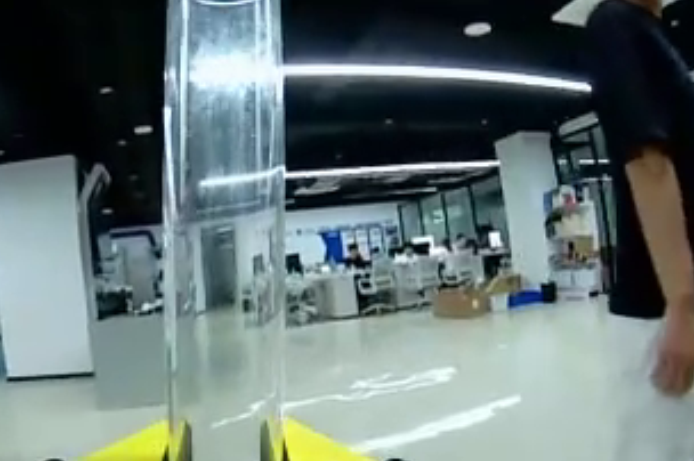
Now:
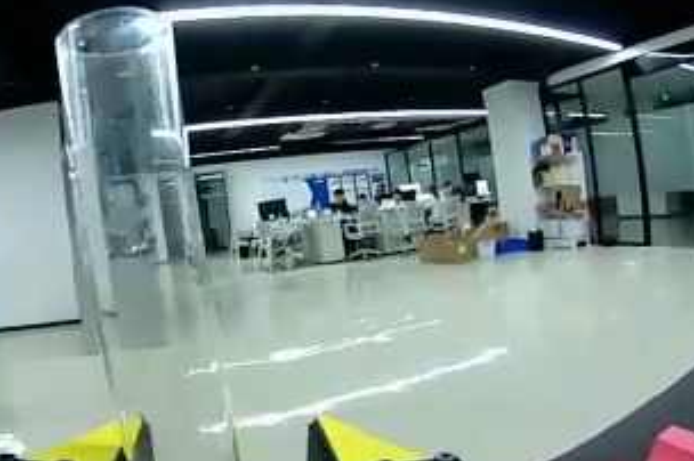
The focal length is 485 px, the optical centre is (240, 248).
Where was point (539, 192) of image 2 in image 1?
[552, 243]
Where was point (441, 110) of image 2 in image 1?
[454, 162]
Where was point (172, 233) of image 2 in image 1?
moved
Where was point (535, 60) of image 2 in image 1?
[546, 110]
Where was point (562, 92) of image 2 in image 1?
[573, 141]
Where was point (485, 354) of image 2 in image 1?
[495, 408]
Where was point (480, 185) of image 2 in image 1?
[493, 237]
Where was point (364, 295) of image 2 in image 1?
[376, 350]
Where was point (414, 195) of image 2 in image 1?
[427, 248]
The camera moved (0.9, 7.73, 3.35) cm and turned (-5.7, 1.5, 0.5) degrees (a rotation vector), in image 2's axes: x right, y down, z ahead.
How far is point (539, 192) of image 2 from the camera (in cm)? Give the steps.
Same point in image 1: (552, 243)
Lens distortion: too large to triangulate
Estimated depth ≈ 527.7 cm
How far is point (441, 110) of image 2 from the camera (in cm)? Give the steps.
Same point in image 1: (454, 162)
Lens distortion: too large to triangulate
Estimated depth ≈ 537.0 cm
